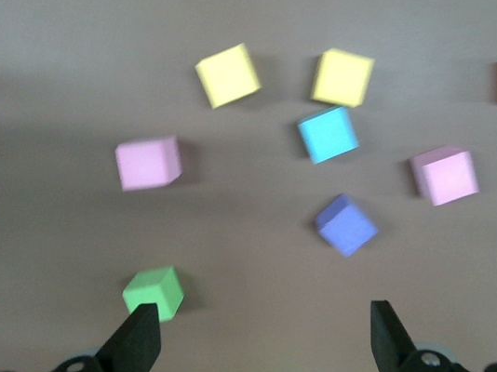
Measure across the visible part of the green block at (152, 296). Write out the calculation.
True size ≈ 8.9 cm
Edges: (124, 303), (182, 289)
Size in the image = √((182 - 124)² + (303 - 289)²) = 60 px
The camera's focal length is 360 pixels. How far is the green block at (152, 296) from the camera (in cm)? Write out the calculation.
Distance from the camera = focal length × true size / size in the image = 360 × 8.9 / 60 = 53.4 cm
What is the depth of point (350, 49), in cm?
51.7
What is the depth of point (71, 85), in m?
0.528
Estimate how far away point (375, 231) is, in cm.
51.5
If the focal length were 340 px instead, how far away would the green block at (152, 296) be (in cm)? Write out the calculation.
Distance from the camera = focal length × true size / size in the image = 340 × 8.9 / 60 = 50.4 cm
